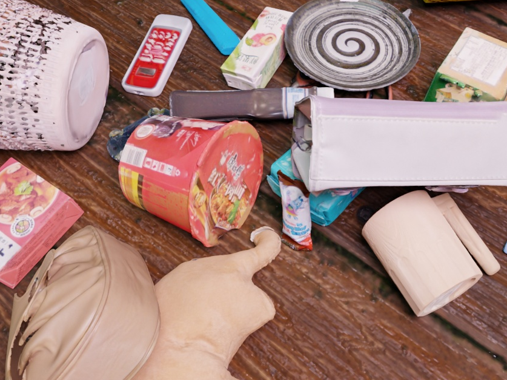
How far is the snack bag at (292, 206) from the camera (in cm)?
59.9
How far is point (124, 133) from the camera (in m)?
0.676
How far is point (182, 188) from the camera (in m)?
0.558
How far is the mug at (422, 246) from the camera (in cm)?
58.8
